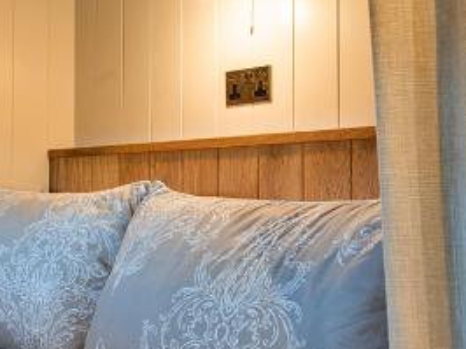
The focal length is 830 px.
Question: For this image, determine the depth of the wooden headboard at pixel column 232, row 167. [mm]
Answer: 2381 mm

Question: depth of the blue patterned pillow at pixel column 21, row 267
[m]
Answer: 2.171 m

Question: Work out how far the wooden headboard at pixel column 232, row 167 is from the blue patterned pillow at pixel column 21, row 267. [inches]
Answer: 25.5 in

